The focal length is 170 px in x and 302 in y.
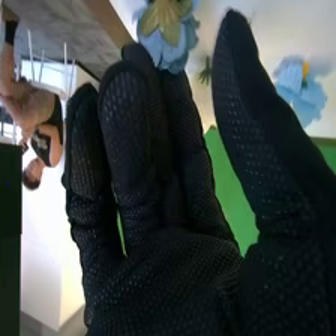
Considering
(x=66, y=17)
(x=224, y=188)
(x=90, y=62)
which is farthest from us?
(x=90, y=62)

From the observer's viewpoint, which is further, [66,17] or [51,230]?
[51,230]

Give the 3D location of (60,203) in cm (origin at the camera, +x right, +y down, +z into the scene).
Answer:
(-162.6, 30.6, 251.4)

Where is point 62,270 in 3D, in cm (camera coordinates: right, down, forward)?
(-159.5, 86.9, 249.7)

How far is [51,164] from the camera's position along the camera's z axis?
2283mm

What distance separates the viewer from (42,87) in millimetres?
2150

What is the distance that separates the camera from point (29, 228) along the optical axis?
2.57 meters

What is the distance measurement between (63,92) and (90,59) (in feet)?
1.56

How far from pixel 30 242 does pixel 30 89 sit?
1400mm

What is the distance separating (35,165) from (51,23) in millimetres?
1130

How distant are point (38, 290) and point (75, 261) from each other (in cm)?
53.1

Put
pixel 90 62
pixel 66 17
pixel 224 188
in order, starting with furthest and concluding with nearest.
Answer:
pixel 90 62
pixel 66 17
pixel 224 188

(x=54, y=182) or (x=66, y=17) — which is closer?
(x=66, y=17)

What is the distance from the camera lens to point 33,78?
2419mm

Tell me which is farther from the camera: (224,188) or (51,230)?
(51,230)

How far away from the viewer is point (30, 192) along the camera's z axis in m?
2.57

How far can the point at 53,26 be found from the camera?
6.125ft

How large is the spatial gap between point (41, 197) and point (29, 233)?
0.37m

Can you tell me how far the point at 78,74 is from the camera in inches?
100.19

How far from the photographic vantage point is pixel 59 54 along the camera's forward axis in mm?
2385

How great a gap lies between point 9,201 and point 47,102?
195.4cm

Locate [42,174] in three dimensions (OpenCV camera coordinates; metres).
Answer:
(-1.927, 0.068, 2.552)

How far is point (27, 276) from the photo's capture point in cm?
255.6
